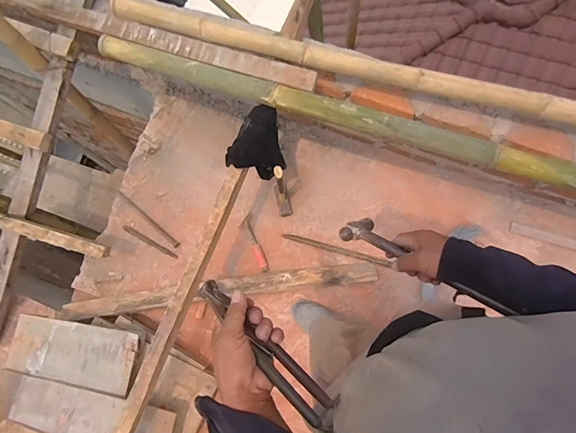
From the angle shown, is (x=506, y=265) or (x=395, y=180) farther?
(x=395, y=180)

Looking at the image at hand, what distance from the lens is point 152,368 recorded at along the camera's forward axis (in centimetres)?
107.8

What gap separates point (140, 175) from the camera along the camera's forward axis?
1.531m

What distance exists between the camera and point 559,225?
54.08 inches

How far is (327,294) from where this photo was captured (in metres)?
1.379

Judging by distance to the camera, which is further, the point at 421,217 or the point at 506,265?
the point at 421,217

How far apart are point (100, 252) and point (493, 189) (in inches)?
57.61

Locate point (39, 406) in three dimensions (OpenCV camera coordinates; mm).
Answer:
(-804, 613, 1202)

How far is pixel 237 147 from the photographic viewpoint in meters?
1.140

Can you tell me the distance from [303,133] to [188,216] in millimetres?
578

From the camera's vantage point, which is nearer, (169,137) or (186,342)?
(186,342)

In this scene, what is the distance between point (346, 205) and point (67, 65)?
1142mm

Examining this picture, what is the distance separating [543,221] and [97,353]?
1658 millimetres

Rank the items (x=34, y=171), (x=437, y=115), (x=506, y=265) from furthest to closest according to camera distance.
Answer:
1. (x=34, y=171)
2. (x=437, y=115)
3. (x=506, y=265)

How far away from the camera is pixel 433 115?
118.0cm

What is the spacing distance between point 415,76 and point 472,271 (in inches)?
30.35

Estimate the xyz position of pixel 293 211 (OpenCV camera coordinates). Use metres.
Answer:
(0.023, -0.021, 1.459)

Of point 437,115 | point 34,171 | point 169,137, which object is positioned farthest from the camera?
point 169,137

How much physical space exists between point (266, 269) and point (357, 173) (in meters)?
0.525

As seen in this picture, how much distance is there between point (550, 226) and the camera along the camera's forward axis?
54.10 inches

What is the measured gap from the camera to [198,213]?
1.476 meters

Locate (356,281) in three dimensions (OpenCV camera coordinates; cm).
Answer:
(25.1, 24.1, 136.6)

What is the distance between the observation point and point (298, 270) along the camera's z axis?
1406 millimetres
